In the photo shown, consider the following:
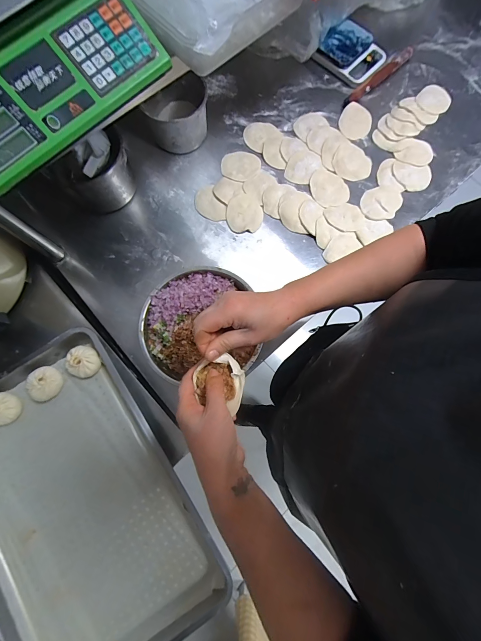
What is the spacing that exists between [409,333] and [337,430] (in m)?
0.111

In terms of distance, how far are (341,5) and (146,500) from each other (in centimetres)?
129.6

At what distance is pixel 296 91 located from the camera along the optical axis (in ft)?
2.548

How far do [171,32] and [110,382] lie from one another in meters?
0.621

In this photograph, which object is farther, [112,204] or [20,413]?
[112,204]

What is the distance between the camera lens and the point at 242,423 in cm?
131.5

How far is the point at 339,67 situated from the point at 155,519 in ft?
3.887

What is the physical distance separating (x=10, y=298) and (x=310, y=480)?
2.328ft

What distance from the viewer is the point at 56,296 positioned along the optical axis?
0.728 meters

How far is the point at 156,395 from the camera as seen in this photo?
0.621m

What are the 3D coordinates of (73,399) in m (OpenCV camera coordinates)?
(-0.359, 0.171, 0.608)

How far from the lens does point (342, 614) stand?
26.6 centimetres

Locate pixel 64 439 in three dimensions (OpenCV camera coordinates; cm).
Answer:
(-37.2, 25.1, 59.7)

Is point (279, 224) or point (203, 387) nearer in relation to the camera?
point (203, 387)

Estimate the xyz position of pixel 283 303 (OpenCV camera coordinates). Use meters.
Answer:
(0.051, -0.021, 0.339)

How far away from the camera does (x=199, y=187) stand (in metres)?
0.719

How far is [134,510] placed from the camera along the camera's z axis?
22.11 inches

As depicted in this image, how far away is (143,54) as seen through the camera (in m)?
0.438

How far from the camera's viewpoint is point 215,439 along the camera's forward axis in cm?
31.4

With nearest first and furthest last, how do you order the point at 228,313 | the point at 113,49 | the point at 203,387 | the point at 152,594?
the point at 228,313, the point at 203,387, the point at 113,49, the point at 152,594

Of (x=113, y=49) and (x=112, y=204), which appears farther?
(x=112, y=204)

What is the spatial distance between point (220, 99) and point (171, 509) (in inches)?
39.32

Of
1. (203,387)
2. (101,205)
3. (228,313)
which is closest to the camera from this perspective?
(228,313)
